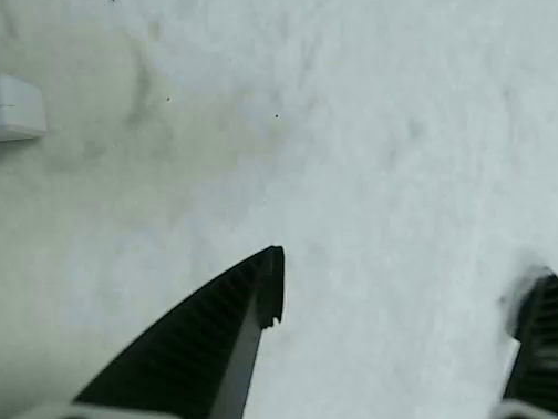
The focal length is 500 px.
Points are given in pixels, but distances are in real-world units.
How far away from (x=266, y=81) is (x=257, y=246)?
7.1cm

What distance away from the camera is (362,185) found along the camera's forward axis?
0.218 m

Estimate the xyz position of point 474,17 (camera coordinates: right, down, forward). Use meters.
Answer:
(0.087, -0.086, 0.220)

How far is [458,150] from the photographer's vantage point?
0.723 feet

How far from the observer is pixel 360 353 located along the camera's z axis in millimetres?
218

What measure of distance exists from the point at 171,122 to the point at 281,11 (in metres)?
0.067

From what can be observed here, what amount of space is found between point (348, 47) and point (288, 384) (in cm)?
14.7

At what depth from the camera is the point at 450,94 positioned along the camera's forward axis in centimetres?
22.0

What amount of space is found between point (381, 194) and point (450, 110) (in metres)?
0.049

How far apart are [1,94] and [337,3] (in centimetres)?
14.2

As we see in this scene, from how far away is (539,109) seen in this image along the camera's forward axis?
22.3cm

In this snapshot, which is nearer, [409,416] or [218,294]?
[218,294]

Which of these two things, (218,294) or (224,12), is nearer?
(218,294)

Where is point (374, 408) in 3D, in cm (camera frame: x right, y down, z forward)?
(4.1, 8.5, 21.8)

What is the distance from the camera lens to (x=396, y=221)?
0.718ft

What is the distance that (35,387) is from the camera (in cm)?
20.9

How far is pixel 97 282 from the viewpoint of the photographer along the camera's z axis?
0.210 metres

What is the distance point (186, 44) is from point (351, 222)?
0.103 m

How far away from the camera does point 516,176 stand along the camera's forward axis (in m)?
0.222

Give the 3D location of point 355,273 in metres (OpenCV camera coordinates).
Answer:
(0.033, 0.028, 0.218)
